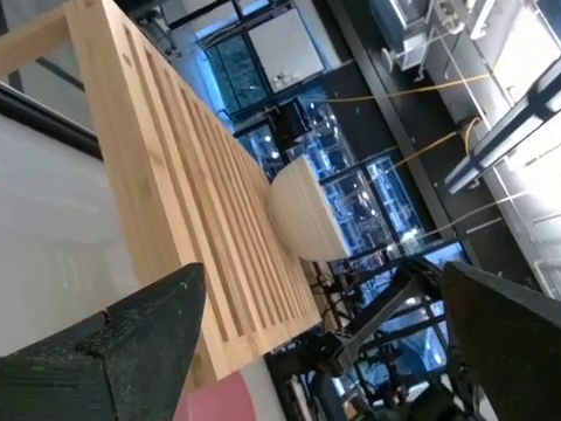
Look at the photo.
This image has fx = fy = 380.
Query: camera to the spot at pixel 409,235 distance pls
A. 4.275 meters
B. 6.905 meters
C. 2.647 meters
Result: A. 4.275 meters
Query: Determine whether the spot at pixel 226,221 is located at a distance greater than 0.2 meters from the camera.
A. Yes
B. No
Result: A. Yes
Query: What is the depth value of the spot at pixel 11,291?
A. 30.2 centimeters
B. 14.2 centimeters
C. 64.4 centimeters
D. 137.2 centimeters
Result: A. 30.2 centimeters
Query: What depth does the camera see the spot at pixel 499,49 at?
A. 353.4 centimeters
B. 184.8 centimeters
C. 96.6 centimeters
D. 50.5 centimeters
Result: A. 353.4 centimeters
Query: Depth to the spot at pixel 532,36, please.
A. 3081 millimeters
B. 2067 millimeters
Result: A. 3081 millimeters
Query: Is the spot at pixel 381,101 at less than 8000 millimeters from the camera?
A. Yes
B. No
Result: A. Yes
